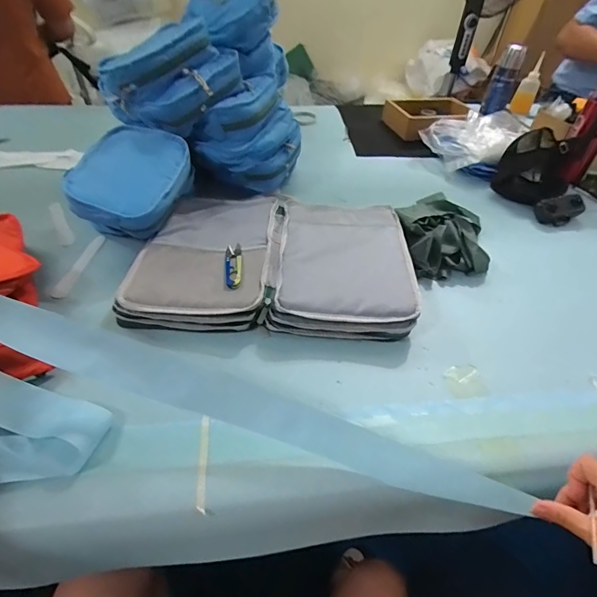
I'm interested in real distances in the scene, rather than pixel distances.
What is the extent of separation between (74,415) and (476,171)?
94.5cm

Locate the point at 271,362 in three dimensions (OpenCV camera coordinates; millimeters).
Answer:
(-39, 92, 530)

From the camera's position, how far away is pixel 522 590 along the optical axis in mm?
714

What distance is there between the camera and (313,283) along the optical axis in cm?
60.8

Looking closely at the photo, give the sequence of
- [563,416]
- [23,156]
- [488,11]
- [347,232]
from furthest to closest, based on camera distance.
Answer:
[488,11] > [23,156] > [347,232] > [563,416]

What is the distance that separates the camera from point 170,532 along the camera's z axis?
0.41m

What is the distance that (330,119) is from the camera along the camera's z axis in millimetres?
1126

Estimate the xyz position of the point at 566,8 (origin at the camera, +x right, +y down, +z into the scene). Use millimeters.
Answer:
(1127, -1216, 1549)

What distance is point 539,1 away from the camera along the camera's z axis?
1.59 metres

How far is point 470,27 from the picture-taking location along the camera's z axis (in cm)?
155.6

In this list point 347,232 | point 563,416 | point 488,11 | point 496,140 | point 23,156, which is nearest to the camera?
point 563,416

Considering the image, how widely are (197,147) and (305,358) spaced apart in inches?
19.68

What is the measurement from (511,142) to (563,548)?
872 mm

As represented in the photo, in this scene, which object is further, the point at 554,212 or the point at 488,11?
the point at 488,11

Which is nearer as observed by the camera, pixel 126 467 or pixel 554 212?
pixel 126 467

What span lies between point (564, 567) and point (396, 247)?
68.8cm

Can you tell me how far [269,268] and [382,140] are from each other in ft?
2.44

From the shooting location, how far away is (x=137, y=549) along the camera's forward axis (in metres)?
0.42

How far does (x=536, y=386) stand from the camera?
524 mm

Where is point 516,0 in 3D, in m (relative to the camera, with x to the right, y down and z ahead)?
(0.949, -1.295, 1.602)

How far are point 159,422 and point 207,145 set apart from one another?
1.785 ft

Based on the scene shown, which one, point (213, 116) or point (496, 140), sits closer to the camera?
point (213, 116)

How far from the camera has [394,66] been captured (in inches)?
84.09
